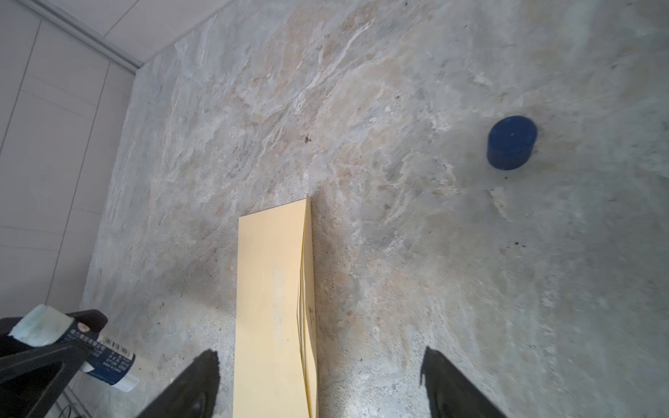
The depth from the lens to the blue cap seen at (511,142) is 165 mm.
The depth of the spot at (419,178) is 212 mm.
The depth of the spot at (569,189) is 166 mm.
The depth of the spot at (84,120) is 588 mm.
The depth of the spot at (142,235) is 437 mm.
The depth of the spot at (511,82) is 197 mm.
